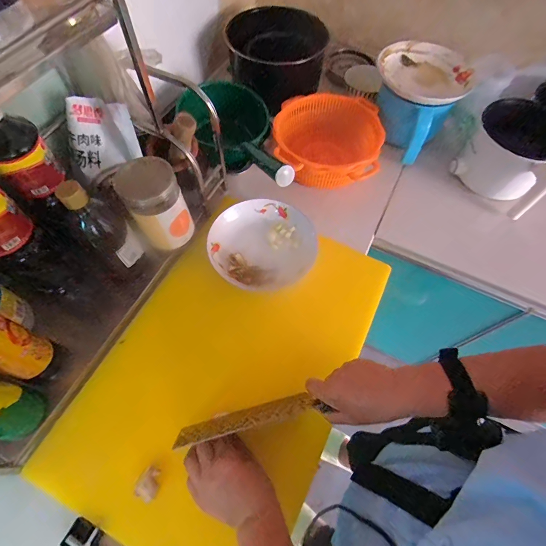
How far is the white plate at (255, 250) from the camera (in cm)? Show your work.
Endpoints: (206, 244), (318, 244)
Physical size ≈ 20.3 cm
Size in pixels = 318 - 206 = 112 px
Focal length ≈ 330 px
Depth = focal length * physical size / size in pixels = 330 * 20.3 / 112 = 59.8 cm
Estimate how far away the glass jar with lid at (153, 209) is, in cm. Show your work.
Endpoints: (129, 161), (185, 245)
Physical size ≈ 15.7 cm
Size in pixels = sqrt((185 - 129)^2 + (245 - 161)^2) = 101 px
Depth = focal length * physical size / size in pixels = 330 * 15.7 / 101 = 51.3 cm
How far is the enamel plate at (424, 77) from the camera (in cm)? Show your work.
Endpoints: (376, 62), (473, 83)
Physical size ≈ 20.9 cm
Size in pixels = sqrt((473 - 376)^2 + (83 - 62)^2) = 99 px
Depth = focal length * physical size / size in pixels = 330 * 20.9 / 99 = 69.7 cm
